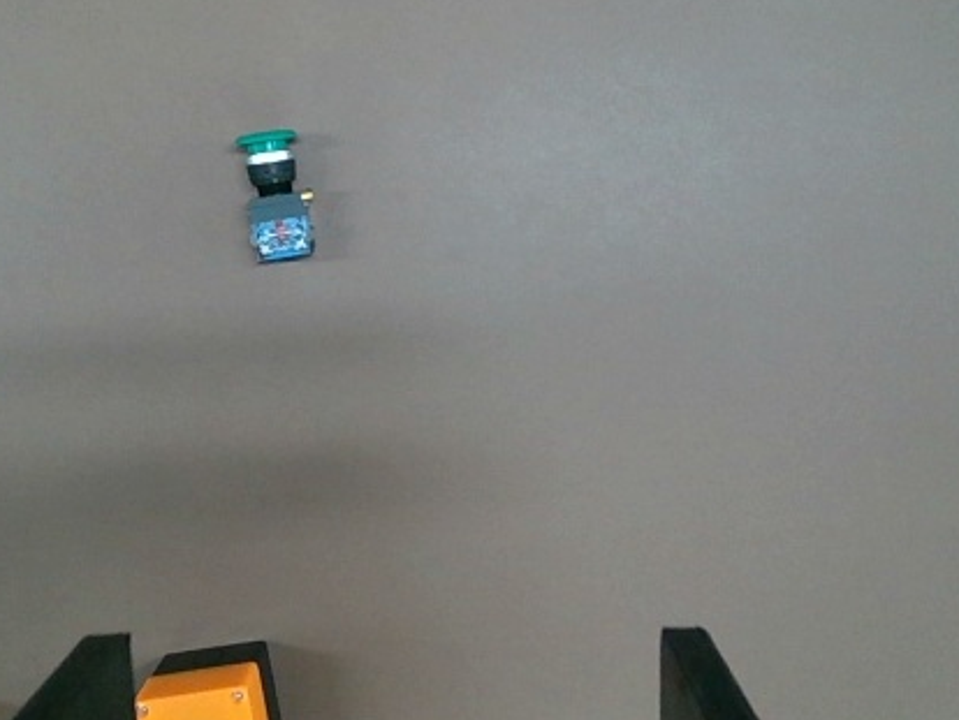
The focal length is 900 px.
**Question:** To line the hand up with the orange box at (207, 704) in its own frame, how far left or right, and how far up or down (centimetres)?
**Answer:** 13.7 centimetres to the left and 21.5 centimetres down.

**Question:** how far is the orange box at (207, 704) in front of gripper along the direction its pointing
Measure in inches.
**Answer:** About 14.0 inches.

